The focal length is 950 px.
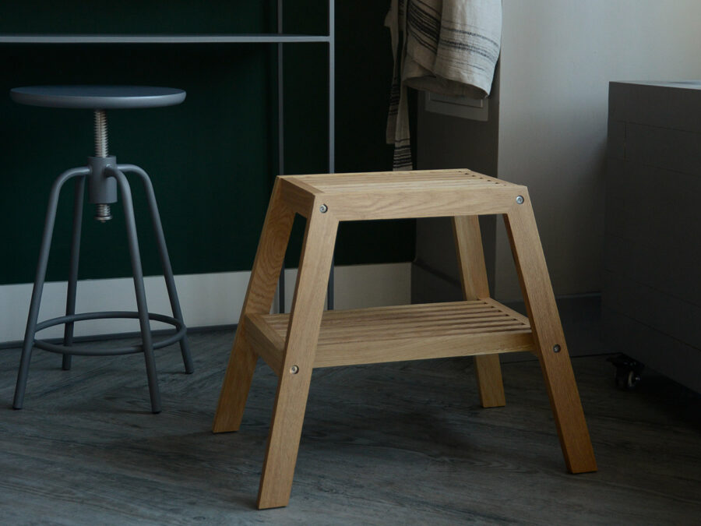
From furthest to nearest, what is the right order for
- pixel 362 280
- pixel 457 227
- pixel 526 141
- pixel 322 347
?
1. pixel 362 280
2. pixel 526 141
3. pixel 457 227
4. pixel 322 347

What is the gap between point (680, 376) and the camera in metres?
1.81

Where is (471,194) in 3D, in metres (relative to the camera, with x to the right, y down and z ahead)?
(0.19, -0.11, 1.47)

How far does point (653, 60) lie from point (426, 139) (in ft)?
1.98

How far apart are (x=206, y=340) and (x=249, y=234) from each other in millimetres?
314

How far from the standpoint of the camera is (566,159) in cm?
220

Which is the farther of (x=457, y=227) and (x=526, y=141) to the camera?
(x=526, y=141)

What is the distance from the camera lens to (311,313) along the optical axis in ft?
4.64

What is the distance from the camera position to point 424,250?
2.58 meters

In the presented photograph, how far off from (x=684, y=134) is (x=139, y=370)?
1.25 metres

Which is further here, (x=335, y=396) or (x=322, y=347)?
(x=335, y=396)

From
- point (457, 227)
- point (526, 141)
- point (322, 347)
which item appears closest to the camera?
point (322, 347)

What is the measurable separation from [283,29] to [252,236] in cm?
54

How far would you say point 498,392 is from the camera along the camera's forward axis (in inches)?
74.9

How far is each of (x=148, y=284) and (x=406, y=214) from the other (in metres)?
1.18

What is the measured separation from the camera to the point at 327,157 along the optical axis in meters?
2.53

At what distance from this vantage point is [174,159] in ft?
7.94

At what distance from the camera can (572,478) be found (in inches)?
61.7

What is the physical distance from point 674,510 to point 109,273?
4.94 ft

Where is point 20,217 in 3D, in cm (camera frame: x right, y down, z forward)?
(-81, -11, 233)

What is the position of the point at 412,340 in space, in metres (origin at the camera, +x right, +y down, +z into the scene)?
(0.10, 0.12, 1.50)

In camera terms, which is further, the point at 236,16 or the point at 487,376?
the point at 236,16

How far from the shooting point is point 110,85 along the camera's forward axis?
7.27 feet
